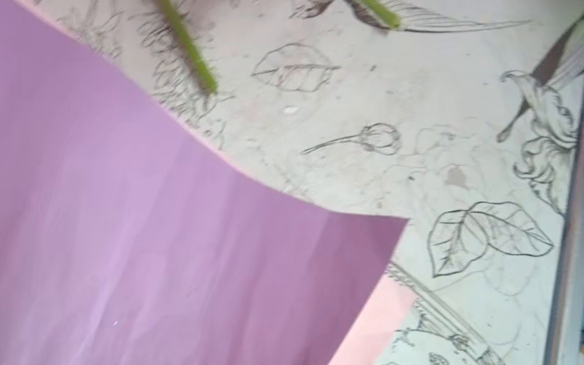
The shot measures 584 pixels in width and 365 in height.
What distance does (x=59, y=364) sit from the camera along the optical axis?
159 millimetres

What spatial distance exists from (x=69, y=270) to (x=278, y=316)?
0.301 ft

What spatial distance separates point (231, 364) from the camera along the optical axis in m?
0.18

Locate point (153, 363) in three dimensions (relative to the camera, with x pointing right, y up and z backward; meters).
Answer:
(-0.056, -0.068, -0.171)

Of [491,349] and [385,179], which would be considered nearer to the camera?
[491,349]

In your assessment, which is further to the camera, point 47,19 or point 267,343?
point 47,19

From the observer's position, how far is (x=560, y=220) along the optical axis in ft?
0.87

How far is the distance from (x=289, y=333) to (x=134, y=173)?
0.327 ft

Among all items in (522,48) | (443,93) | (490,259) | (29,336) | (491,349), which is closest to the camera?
(29,336)

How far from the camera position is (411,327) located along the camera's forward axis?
8.32 inches

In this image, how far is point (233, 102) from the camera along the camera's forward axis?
0.821 feet

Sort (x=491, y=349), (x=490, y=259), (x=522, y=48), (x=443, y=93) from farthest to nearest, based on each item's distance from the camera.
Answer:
(x=522, y=48), (x=443, y=93), (x=490, y=259), (x=491, y=349)

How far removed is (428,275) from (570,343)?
0.07 metres

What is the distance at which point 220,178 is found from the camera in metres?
0.22

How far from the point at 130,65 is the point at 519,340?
0.23 m

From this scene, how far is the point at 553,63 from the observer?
32.6 centimetres

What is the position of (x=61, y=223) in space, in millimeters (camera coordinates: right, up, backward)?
(-103, -16, -189)

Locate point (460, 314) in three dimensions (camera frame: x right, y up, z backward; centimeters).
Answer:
(7.3, -5.7, -22.1)

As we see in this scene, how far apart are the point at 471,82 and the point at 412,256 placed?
4.67 inches

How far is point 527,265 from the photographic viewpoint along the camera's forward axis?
0.24 m

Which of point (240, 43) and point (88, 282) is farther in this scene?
point (240, 43)

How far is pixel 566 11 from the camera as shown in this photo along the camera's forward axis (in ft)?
1.17

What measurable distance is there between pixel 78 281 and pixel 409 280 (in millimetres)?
149
